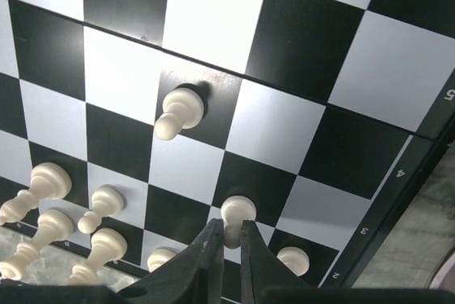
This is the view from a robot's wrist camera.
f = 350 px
Where would the small cream pawn @ column 106, row 199 land, bottom or top, once the image is given a quarter-turn clockwise?
Answer:
top
Suppose a robot drags the black-and-white checkered chessboard @ column 334, row 71 a little to the right. Relative to the image, is that toward the centre or away from the centre?
Answer:
away from the centre
